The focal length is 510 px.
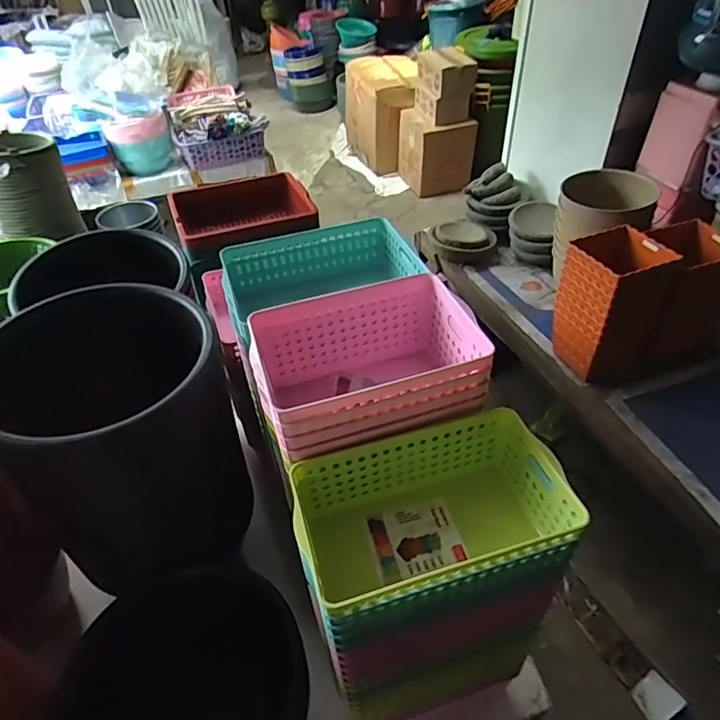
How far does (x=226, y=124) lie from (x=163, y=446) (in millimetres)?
1934

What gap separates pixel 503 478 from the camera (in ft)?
2.099

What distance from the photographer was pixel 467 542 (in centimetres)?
61.2

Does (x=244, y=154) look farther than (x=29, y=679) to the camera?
Yes

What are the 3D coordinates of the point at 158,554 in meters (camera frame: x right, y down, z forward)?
(-0.310, 0.299, 0.781)

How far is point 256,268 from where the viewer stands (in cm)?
83.4

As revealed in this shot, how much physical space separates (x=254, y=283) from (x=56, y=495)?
1.398 feet

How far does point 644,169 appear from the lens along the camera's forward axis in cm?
148.2

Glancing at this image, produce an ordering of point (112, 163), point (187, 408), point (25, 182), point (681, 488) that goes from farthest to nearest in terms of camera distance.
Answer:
point (112, 163) > point (25, 182) > point (681, 488) > point (187, 408)

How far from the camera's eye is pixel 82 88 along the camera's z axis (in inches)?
86.39

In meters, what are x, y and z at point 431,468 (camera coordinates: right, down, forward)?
(0.089, 0.135, 0.632)

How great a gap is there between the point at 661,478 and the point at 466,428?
2.459 feet

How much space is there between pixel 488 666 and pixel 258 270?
68.0cm

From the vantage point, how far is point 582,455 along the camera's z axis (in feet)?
4.811

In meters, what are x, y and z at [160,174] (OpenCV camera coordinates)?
(-0.934, -0.870, 2.374)

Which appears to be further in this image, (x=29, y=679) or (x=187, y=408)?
(x=187, y=408)

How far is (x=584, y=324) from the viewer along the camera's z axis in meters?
1.241

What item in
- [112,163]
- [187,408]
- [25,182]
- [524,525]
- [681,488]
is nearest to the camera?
[524,525]

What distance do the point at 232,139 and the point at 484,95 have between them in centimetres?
129.8

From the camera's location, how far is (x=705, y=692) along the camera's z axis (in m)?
1.194

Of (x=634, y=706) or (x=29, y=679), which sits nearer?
(x=29, y=679)

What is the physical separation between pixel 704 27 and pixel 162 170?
6.937 feet

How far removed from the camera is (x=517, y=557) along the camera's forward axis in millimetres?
492
